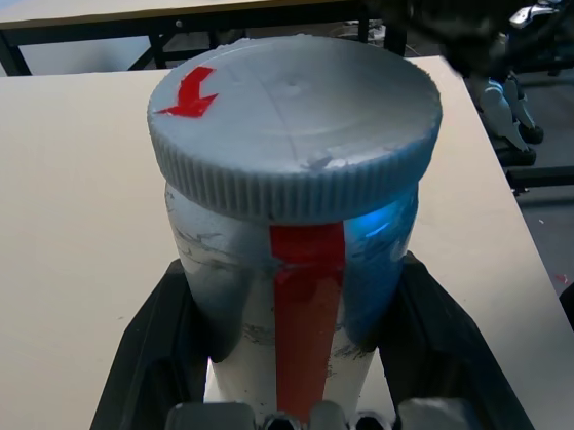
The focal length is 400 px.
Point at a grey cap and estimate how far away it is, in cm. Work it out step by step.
Pixel: (296, 128)
Endpoints: (150, 129), (437, 129)
Apparent size = 437 - 150 = 287 px
True size ~ 5.3 cm
Distance = focal length * true size / apparent size = 400 * 5.3 / 287 = 7.4 cm
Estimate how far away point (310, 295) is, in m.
0.085
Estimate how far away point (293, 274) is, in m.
0.081
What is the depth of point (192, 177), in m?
0.072
